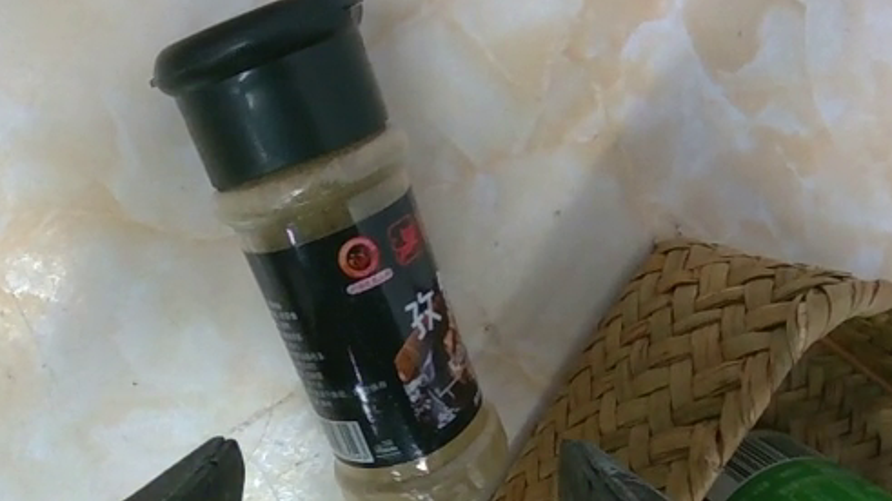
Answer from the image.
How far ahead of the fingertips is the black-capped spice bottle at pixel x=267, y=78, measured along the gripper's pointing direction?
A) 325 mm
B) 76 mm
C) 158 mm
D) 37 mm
D
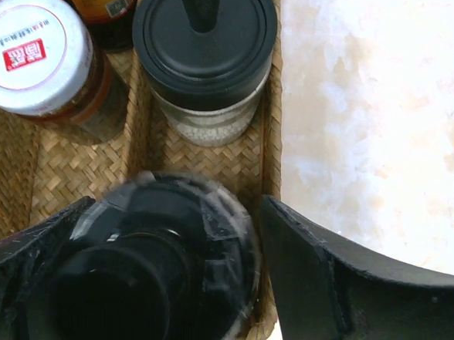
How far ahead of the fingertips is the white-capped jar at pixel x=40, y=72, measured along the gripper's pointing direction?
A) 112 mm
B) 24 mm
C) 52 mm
C
